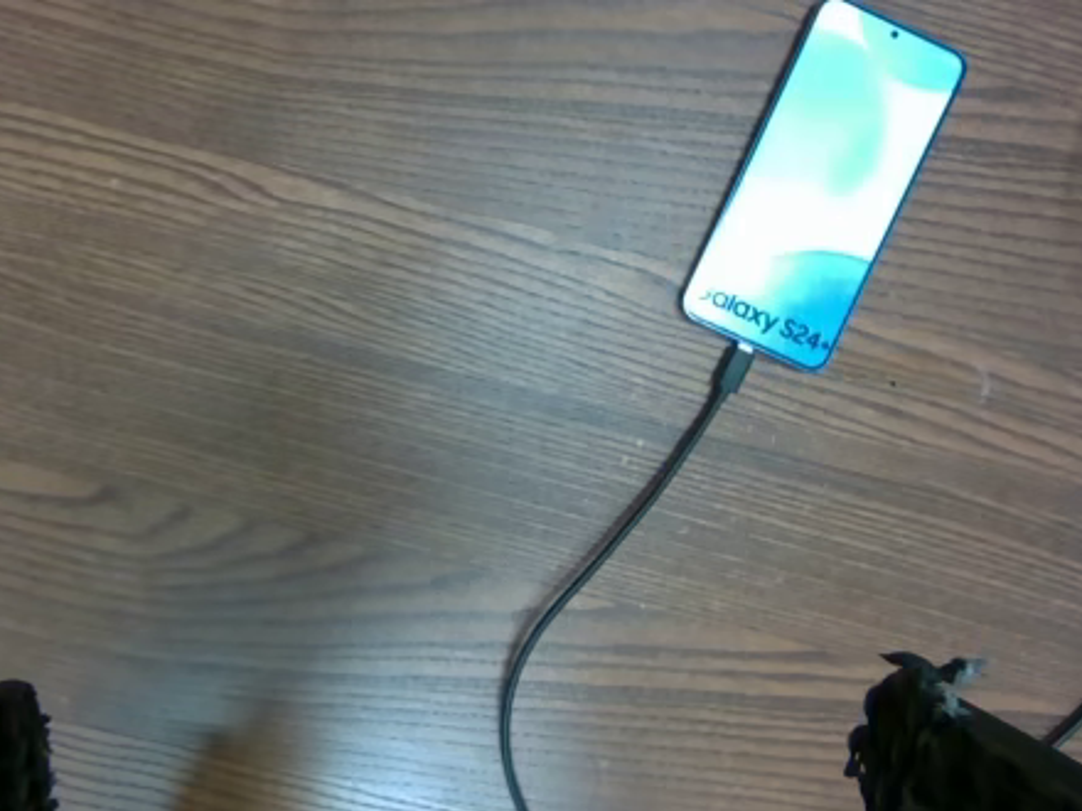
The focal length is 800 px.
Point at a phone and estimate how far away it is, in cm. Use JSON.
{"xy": [869, 84], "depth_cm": 35.9}
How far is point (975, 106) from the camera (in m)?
0.370
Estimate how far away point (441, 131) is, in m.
0.365
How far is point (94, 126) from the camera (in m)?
0.360
